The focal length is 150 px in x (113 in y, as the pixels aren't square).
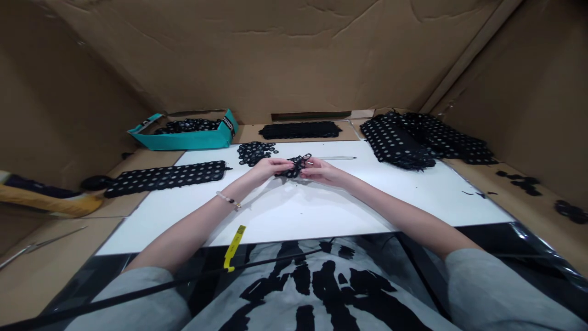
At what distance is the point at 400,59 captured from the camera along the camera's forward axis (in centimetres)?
49.0

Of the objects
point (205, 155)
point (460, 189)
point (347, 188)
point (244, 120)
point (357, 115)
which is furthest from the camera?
point (357, 115)

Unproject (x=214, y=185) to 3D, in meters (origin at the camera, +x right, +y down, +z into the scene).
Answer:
(-0.239, 0.081, 0.420)

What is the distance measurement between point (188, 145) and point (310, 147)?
0.42 meters

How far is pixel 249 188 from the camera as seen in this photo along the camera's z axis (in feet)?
1.04

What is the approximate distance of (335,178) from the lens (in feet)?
1.13

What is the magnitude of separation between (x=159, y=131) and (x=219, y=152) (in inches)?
10.34

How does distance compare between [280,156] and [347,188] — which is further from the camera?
[280,156]

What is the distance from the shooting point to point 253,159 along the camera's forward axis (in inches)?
18.42

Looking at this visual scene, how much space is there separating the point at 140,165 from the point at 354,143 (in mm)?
717

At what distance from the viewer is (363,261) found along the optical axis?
1.071ft

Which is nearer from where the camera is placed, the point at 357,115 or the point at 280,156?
the point at 280,156

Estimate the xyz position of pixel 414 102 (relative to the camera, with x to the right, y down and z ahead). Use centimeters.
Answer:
(49.1, -34.8, 63.4)

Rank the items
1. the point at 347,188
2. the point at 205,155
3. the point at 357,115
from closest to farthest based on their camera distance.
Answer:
the point at 347,188 < the point at 205,155 < the point at 357,115

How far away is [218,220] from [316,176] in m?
0.25

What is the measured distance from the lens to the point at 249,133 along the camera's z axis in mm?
614

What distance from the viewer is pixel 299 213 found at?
13.56 inches

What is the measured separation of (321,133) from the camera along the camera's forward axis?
1.885ft

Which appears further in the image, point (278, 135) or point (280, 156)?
point (278, 135)

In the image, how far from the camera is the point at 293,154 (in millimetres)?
510

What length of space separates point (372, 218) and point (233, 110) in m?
0.69

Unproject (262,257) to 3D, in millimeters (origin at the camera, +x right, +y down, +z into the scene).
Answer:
(-90, 304, 361)

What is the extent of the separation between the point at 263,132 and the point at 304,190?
1.195 feet
